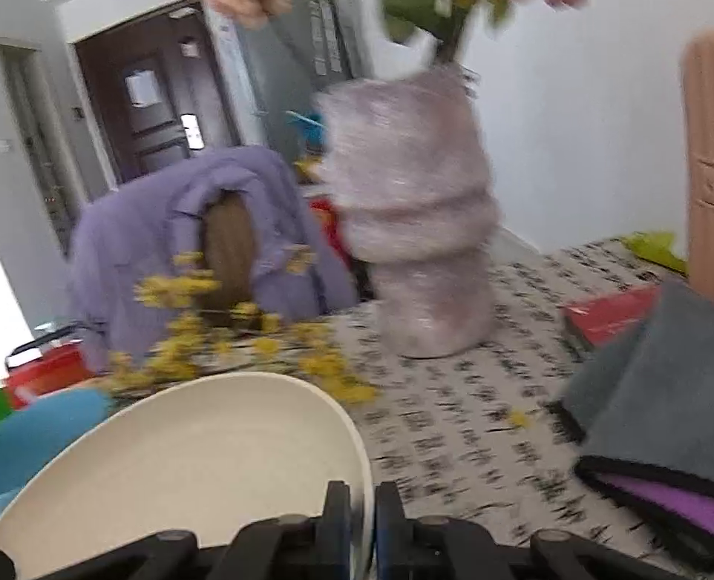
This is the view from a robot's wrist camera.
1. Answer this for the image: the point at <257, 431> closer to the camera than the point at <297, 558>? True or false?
false
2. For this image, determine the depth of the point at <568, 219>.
91.5 cm
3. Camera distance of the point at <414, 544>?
9.1 cm
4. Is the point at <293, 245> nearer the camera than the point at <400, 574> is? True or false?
false
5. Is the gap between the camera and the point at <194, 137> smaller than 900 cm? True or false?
true
